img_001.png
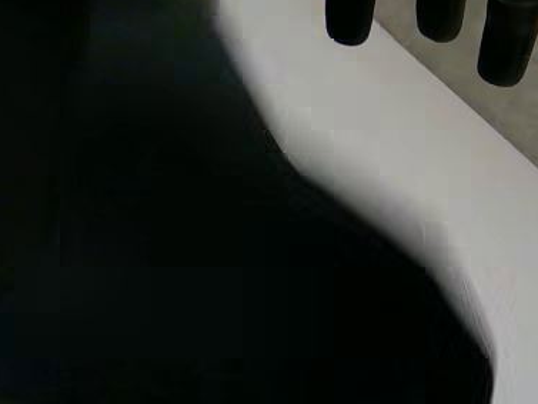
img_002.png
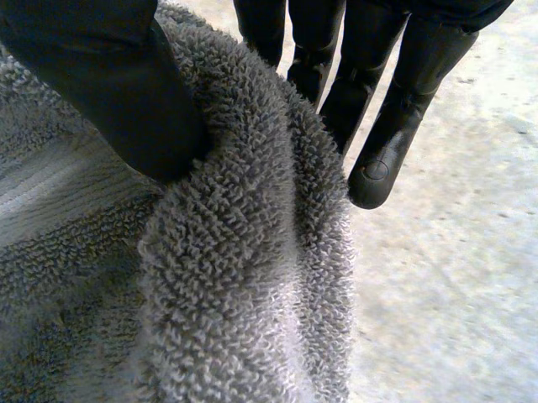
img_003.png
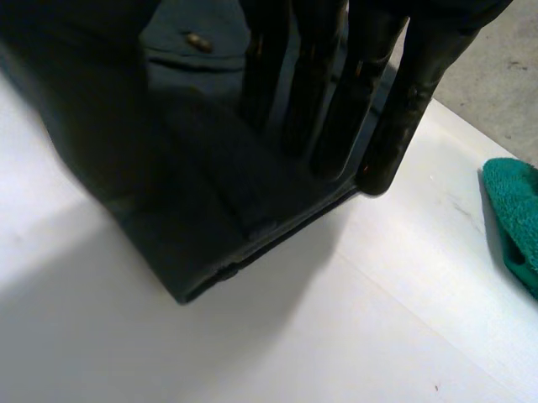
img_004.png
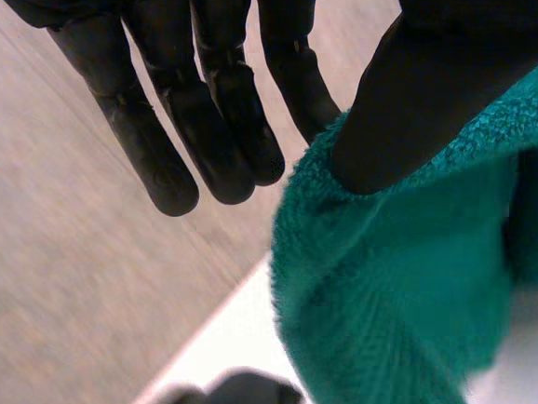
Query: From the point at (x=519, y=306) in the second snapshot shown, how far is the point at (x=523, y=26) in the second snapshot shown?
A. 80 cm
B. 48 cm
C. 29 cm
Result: B.
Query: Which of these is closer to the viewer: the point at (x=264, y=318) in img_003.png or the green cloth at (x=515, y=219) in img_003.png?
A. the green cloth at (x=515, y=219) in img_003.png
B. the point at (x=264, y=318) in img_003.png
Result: B.
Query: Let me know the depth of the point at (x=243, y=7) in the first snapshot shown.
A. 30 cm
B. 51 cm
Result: B.
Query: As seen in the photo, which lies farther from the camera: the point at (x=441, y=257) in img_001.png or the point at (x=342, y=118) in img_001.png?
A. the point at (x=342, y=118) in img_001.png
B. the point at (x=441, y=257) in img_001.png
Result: A.
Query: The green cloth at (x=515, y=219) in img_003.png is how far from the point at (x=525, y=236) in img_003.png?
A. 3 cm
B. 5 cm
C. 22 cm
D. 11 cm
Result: A.
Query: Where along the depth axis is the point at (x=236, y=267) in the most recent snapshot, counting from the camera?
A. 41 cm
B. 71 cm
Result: B.
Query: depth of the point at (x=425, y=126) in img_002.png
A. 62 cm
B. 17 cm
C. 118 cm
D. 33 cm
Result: A.
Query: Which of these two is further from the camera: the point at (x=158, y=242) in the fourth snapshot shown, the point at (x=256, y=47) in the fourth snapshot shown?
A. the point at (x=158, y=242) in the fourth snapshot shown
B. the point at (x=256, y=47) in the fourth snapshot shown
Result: B.
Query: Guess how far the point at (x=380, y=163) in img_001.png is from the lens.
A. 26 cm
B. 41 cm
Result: B.
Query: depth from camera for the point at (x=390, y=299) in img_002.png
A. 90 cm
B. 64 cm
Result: B.
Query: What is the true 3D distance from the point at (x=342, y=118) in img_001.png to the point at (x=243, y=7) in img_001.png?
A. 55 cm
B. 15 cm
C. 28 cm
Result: B.
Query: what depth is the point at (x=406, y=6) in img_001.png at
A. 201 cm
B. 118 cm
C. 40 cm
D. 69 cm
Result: D.
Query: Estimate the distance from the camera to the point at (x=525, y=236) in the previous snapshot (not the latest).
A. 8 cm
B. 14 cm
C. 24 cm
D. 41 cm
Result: C.
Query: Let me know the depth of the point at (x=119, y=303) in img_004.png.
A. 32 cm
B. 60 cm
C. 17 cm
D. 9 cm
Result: B.
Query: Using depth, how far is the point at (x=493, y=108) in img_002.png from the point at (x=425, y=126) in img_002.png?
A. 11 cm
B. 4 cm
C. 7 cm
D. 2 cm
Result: A.
